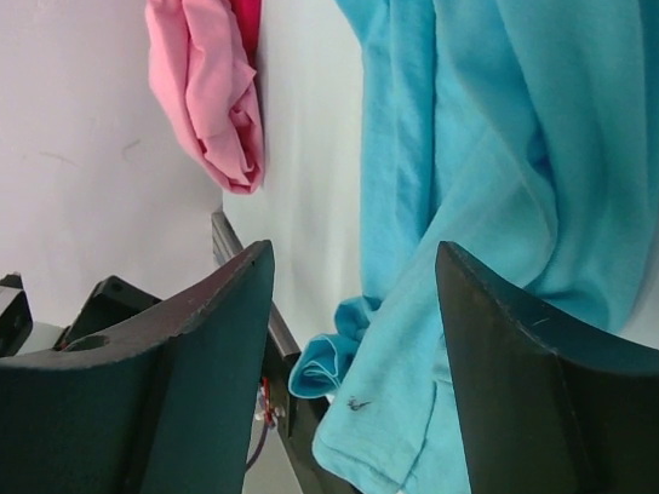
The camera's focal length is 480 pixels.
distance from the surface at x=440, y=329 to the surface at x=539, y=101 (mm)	108
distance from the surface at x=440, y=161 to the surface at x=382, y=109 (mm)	45
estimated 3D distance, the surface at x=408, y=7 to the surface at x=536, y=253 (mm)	117
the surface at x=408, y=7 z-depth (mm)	196
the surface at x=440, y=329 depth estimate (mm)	203
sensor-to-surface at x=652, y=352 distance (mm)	69
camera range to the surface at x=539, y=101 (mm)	123
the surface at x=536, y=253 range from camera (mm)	148
